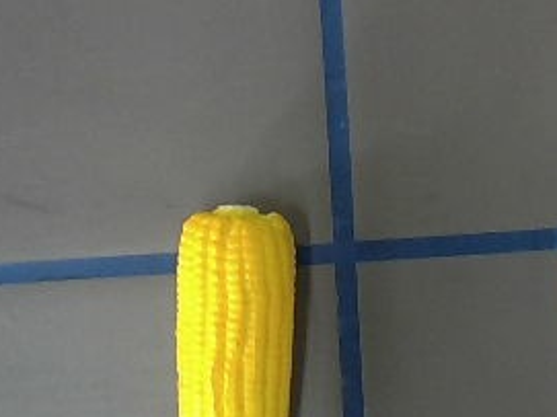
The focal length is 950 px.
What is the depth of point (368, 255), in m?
0.439
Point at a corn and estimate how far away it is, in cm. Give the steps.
Location: (239, 251)
Edges: (179, 409), (288, 409)
Span in the image = 288 - 179 = 109 px
Actual span ≈ 4.7 cm
Depth = focal length × actual span / span in the image = 950 × 4.7 / 109 = 41.0 cm
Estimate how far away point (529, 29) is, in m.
0.424
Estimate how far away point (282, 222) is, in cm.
41.1
